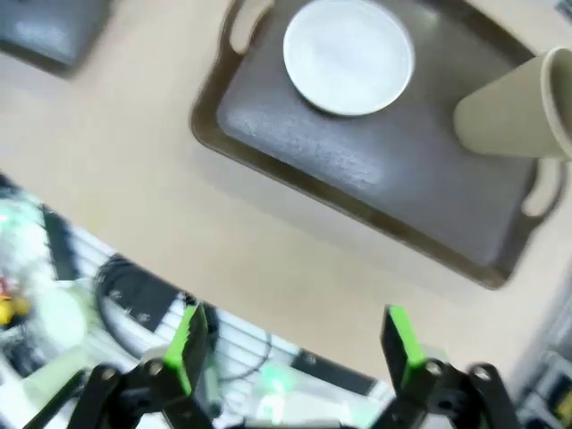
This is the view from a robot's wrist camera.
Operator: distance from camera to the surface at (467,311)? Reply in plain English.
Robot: Its depth is about 34.2 centimetres.
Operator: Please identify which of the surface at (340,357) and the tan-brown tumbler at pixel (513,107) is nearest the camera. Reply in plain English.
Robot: That would be the tan-brown tumbler at pixel (513,107).
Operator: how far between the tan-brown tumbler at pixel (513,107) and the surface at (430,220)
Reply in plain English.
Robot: About 15.9 centimetres apart.
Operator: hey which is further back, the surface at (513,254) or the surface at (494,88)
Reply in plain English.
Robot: Farther: the surface at (513,254)
